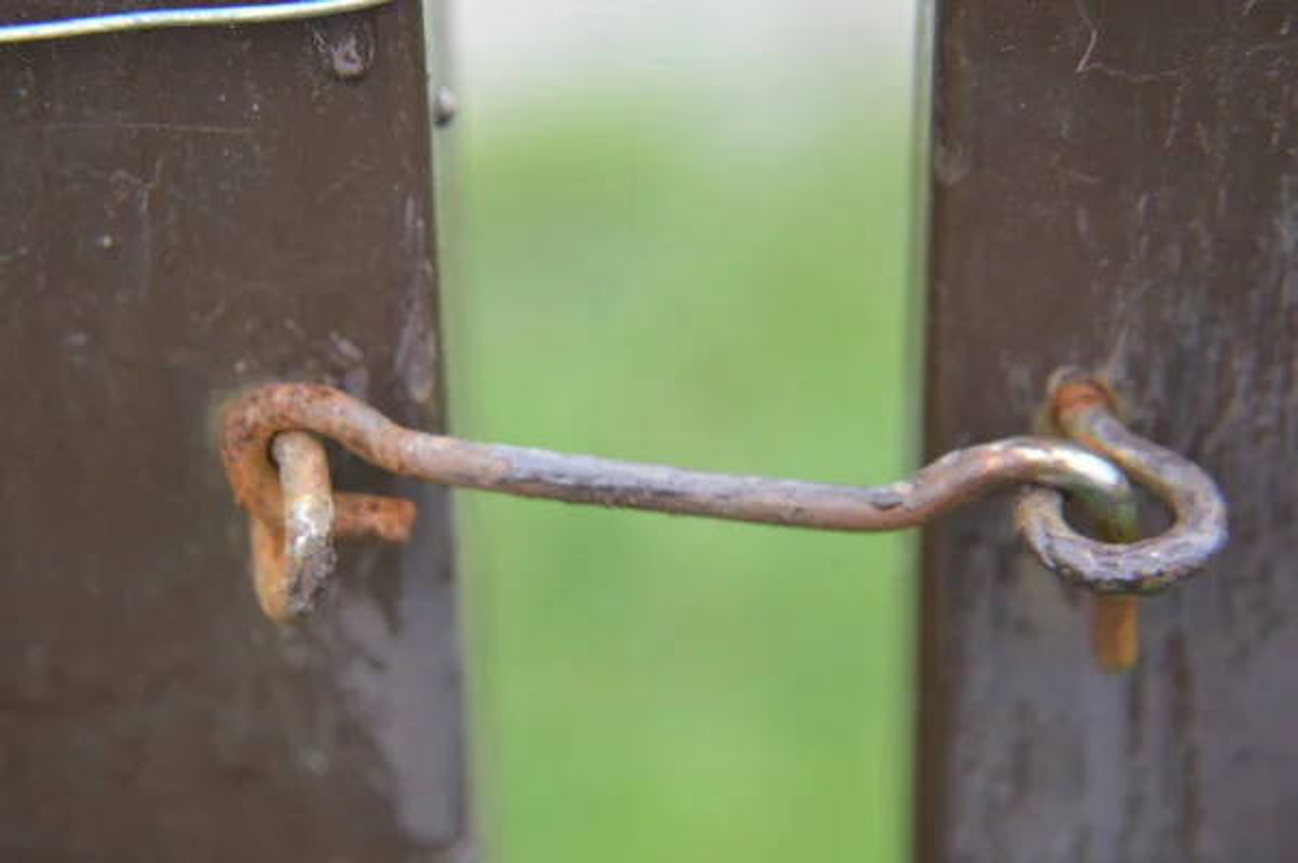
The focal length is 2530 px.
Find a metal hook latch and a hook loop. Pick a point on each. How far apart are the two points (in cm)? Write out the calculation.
Metal hook latch: at (957, 476), depth ≈ 28.2 cm
Hook loop: at (1151, 474), depth ≈ 28.2 cm
Offset in the image plane ≈ 2.2 cm
Depth offset = 28.2 − 28.2 = 0.0 cm
Total distance = √(offset in the image plane² + depth offset²) = √(2.2² + 0.0²) = 2.2 cm
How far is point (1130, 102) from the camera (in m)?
0.280
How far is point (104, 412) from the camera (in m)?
0.305
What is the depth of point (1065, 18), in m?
0.277
